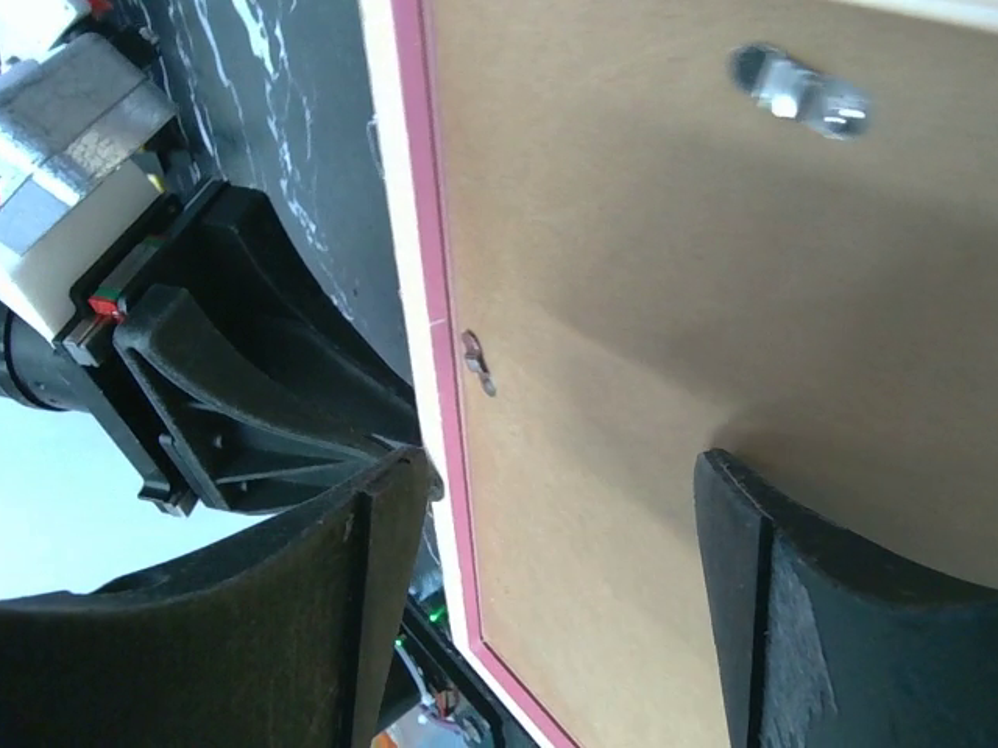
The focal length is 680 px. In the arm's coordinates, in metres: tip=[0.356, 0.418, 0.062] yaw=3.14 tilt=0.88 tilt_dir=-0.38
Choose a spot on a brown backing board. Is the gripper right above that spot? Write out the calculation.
Brown backing board: at (923, 310)
Where the gripper would land: (645, 409)
Error right in the picture ~ 0.056 m
Error up in the picture ~ 0.049 m
Picture right, in the arm's axes = (cos(yaw), sin(yaw)) = (cos(3.14), sin(3.14)) = (-1.000, 0.002)
Picture up, in the arm's axes = (-sin(yaw), cos(yaw)) = (-0.002, -1.000)
Move = error right * picture right + error up * picture up = 0.056 * (-1.000, 0.002) + 0.049 * (-0.002, -1.000) = (-0.056, -0.049) m
Target = tip + move = (0.356, 0.418) + (-0.056, -0.049) = (0.300, 0.369) m
Distance to move = sqrt((-0.056)**2 + (-0.049)**2) = 0.074 m
Lined up (within 0.02 m)? 0.074 >= 0.02, so no
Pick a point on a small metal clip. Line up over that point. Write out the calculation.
Small metal clip: at (796, 92)
Where the gripper would land: (645, 409)
Error right in the picture ~ 0.029 m
Error up in the picture ~ 0.077 m
Picture right, in the arm's axes = (cos(yaw), sin(yaw)) = (cos(3.14), sin(3.14)) = (-1.000, 0.002)
Picture up, in the arm's axes = (-sin(yaw), cos(yaw)) = (-0.002, -1.000)
Move = error right * picture right + error up * picture up = 0.029 * (-1.000, 0.002) + 0.077 * (-0.002, -1.000) = (-0.029, -0.077) m
Target = tip + move = (0.356, 0.418) + (-0.029, -0.077) = (0.327, 0.341) m
Distance to move = sqrt((-0.029)**2 + (-0.077)**2) = 0.082 m
Lined up before moving (within 0.02 m)? 0.082 >= 0.02, so no
